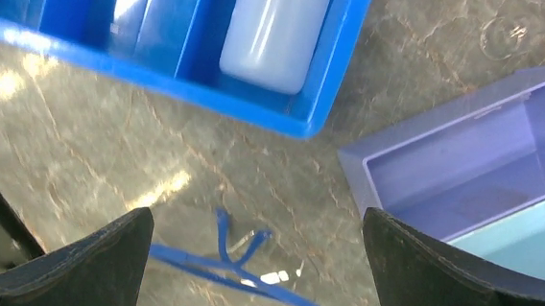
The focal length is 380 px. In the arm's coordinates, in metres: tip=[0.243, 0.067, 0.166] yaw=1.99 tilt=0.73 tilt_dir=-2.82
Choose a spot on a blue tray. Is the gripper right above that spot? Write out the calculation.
Blue tray: at (131, 7)
Where the gripper would land: (241, 166)
Error right in the picture ≈ -0.078 m
Error up in the picture ≈ 0.120 m
Picture right, in the arm's axes = (cos(yaw), sin(yaw)) = (cos(1.99), sin(1.99)) = (-0.407, 0.913)
Picture up, in the arm's axes = (-sin(yaw), cos(yaw)) = (-0.913, -0.407)
Move = error right × picture right + error up × picture up = -0.078 × (-0.407, 0.913) + 0.120 × (-0.913, -0.407) = (-0.078, -0.120) m
Goal = tip + move = (0.243, 0.067) + (-0.078, -0.120) = (0.165, -0.053) m
Distance to move = √((-0.078)² + (-0.120)²) = 0.143 m
Lined up (within 0.02 m)? 0.143 ≥ 0.02, so no
